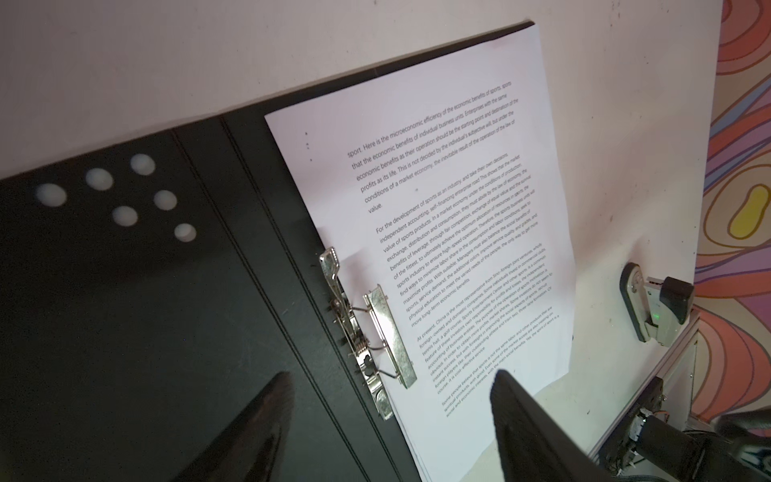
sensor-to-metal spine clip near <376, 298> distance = 16.7 centimeters.
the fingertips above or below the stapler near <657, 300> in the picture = Below.
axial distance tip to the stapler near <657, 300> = 21.1 centimeters.
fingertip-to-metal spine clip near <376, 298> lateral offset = 0.5 centimeters to the left.
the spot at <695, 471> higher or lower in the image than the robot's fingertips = Lower.
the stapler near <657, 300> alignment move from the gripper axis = 35.3 centimeters to the right and 13.5 centimeters down.
